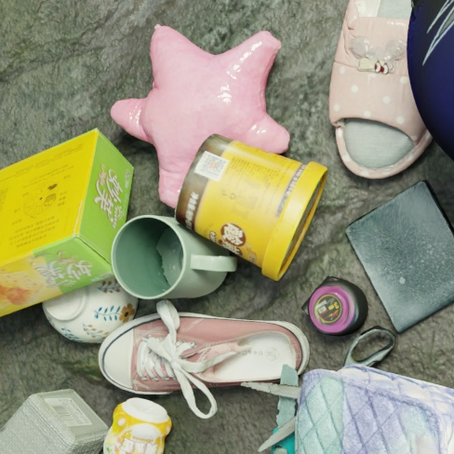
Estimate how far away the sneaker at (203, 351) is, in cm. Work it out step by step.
Opposite edges: (105, 338), (298, 374)
True span parallel to the image plane: about 20.2 cm
Apparent span = sqrt((298 - 105)^2 + (374 - 338)^2) = 196 px
Focal length: about 850 px
Distance = focal length * true span / apparent span = 850 * 20.2 / 196 = 87.6 cm
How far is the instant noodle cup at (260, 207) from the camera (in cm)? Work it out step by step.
Opposite edges: (185, 177), (309, 227)
True span parallel to the image plane: about 12.8 cm
Apparent span = sqrt((309 - 185)^2 + (227 - 177)^2) = 134 px
Distance = focal length * true span / apparent span = 850 * 12.8 / 134 = 81.2 cm
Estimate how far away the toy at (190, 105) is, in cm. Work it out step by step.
Opposite edges: (173, 28), (173, 208)
True span parallel to the image plane: about 18.3 cm
Apparent span = 208 - 28 = 180 px
Distance = focal length * true span / apparent span = 850 * 18.3 / 180 = 86.4 cm
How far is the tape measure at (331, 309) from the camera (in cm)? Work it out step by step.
Opposite edges: (316, 329), (358, 287)
True span parallel to the image plane: about 5.9 cm
Apparent span = sqrt((358 - 316)^2 + (329 - 287)^2) = 59 px
Distance = focal length * true span / apparent span = 850 * 5.9 / 59 = 85.0 cm
